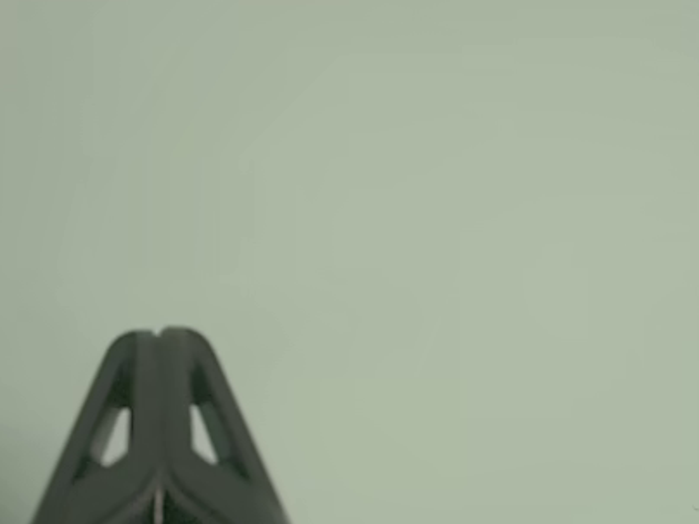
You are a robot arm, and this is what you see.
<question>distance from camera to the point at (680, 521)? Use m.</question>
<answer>About 0.632 m.</answer>
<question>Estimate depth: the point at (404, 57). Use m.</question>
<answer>Depth: 0.476 m.</answer>
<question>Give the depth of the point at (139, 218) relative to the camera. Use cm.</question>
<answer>Looks like 51.5 cm.</answer>
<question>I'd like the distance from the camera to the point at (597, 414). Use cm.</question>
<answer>57.7 cm, roughly.</answer>
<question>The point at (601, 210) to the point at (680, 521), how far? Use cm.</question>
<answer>About 25.2 cm, straight-line.</answer>
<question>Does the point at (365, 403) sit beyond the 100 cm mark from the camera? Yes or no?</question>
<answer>no</answer>
